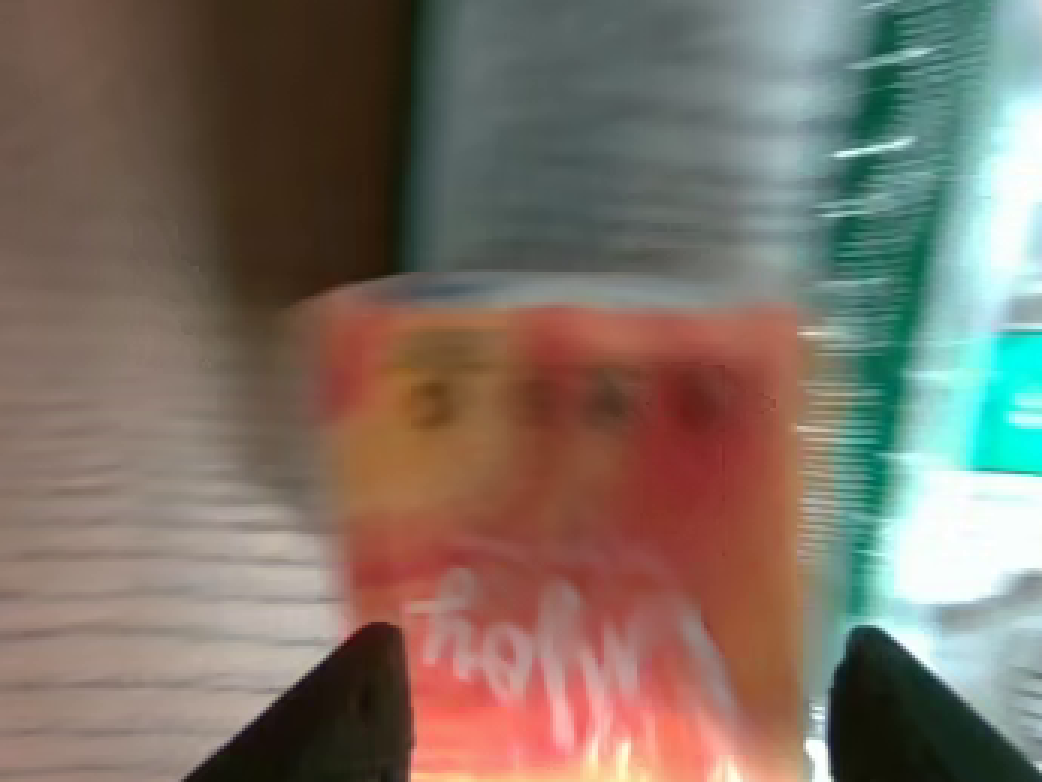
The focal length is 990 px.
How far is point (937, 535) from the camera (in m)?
0.134
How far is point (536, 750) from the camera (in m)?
0.099
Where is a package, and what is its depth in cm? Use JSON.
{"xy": [560, 409], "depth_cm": 9.4}
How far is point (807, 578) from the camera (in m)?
0.099
